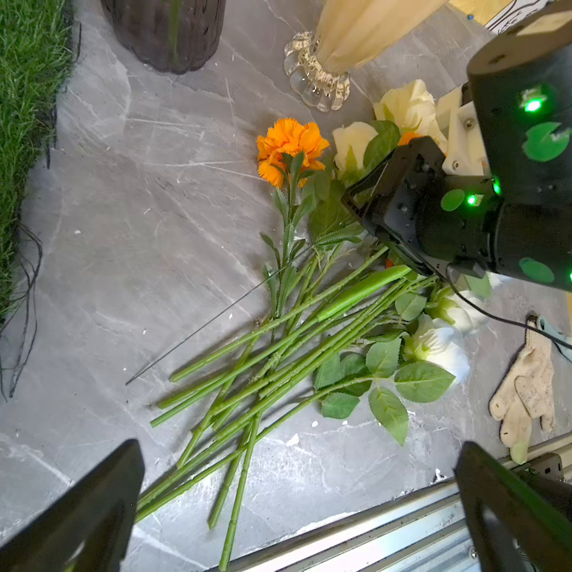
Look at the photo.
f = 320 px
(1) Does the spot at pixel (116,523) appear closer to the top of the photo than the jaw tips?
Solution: No.
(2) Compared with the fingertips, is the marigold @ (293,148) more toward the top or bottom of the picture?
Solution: The marigold @ (293,148) is closer to the top edge than the fingertips.
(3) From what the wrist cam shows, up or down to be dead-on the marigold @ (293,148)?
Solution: Should be up.
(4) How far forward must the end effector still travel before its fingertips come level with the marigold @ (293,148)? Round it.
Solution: Around 0.27 m forward.
